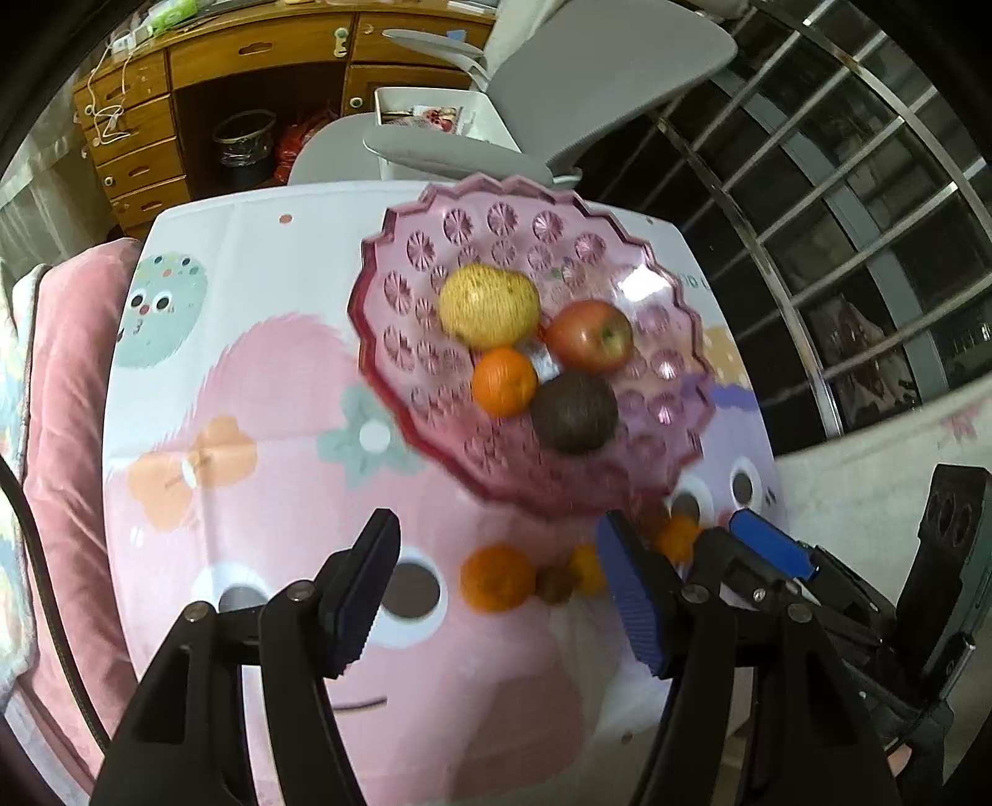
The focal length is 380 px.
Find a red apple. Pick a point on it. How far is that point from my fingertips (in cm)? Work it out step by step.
Where the fingertips would meet: at (493, 520), depth: about 13.1 cm
Red apple: at (590, 336), depth: about 25.9 cm
Ahead = object depth - fingertip depth = 25.9 - 13.1 = 12.8 cm
Right of the fingertips: about 6.8 cm
Down from the fingertips: about -9.4 cm
Total distance = sqrt(ahead^2 + right^2 + down^2) = sqrt(12.8^2 + 6.8^2 + (-9.4)^2) = 17.3 cm
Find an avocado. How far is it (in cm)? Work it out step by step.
Location: (573, 410)
Edge pixels: (532, 425), (615, 399)
Span in the image = sqrt((615 - 532)^2 + (425 - 399)^2) = 87 px
Actual span: about 5.3 cm
Distance = focal length * actual span / span in the image = 380 * 5.3 / 87 = 23.1 cm
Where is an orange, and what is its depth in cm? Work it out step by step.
Location: (504, 379)
Edge pixels: (486, 413), (520, 353)
Span in the image = sqrt((520 - 486)^2 + (413 - 353)^2) = 69 px
Actual span: about 4.4 cm
Distance = focal length * actual span / span in the image = 380 * 4.4 / 69 = 24.2 cm
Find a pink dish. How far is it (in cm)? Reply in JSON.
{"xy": [573, 250], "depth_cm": 31.5}
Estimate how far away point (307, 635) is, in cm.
6.4
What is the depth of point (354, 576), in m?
0.082
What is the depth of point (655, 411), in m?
0.280
